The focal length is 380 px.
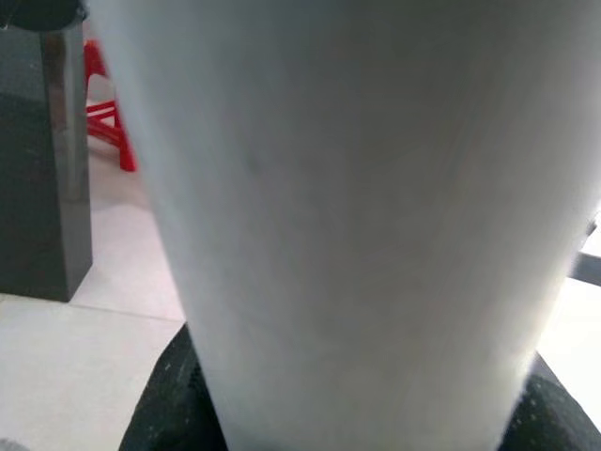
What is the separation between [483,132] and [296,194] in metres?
0.021

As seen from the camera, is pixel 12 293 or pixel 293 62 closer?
pixel 293 62

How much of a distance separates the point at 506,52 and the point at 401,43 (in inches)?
0.43

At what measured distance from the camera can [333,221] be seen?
0.044 m

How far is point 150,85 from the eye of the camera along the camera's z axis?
0.044 m

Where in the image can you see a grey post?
(65,141)

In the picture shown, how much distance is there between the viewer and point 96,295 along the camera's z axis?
0.878m

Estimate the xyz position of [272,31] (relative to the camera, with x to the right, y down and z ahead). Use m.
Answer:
(-0.003, -0.018, 0.036)

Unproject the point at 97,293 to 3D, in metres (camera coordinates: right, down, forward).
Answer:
(-0.476, 0.167, 0.879)

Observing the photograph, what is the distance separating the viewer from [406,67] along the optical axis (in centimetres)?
3.7

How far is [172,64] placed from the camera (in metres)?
0.041

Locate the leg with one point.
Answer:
(356, 215)

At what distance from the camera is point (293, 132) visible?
0.132 ft

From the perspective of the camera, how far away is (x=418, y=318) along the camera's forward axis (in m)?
0.050

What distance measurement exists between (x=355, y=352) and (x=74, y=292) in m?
0.988

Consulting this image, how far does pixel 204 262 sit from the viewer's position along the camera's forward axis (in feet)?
0.172

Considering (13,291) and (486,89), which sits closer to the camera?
(486,89)
